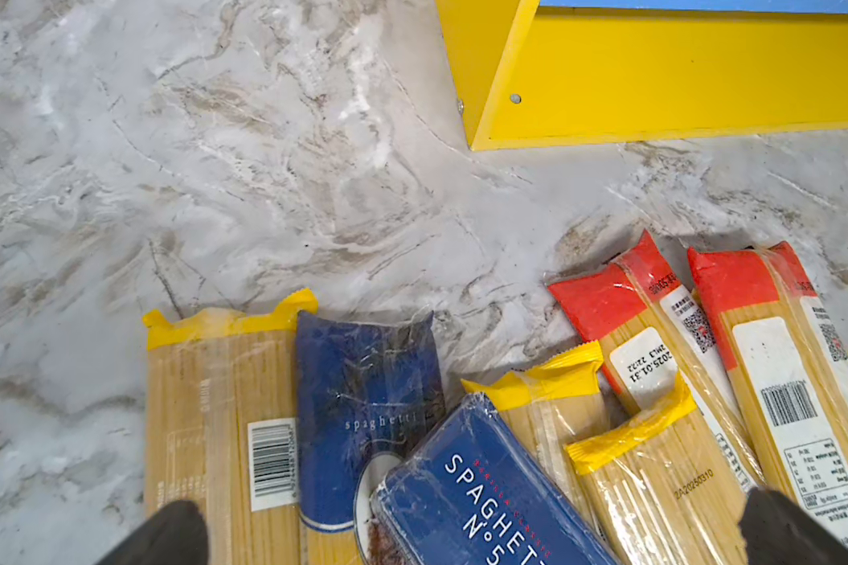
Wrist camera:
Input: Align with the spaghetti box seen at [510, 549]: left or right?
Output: right
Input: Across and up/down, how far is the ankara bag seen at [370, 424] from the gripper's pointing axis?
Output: 5.5 centimetres left and 12.9 centimetres down
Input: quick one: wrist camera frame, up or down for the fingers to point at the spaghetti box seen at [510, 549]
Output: down
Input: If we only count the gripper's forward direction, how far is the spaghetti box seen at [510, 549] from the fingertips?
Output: 9.7 centimetres
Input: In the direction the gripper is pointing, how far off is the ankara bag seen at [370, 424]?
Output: 15.1 centimetres
